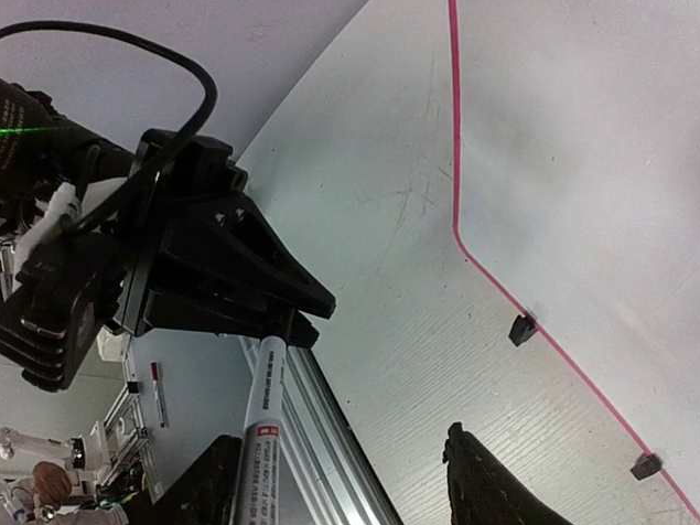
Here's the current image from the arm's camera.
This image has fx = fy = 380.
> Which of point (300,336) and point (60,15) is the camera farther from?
Point (60,15).
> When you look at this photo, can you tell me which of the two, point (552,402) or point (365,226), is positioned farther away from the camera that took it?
Point (365,226).
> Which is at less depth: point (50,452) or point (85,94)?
Point (85,94).
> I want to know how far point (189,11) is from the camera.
Approx. 46.8 cm.
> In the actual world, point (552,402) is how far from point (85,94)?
Approx. 74.9 cm.
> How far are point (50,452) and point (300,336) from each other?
Approx. 106.5 cm.
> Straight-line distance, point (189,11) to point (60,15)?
Approx. 20.8 cm.
